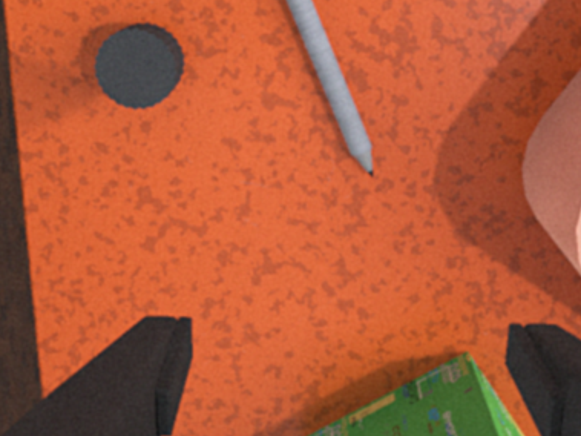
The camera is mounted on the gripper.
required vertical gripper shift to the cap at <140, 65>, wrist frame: Up 1.8 centimeters.
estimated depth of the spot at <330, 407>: 38.8 centimeters.
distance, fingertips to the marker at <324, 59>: 21.0 centimeters.
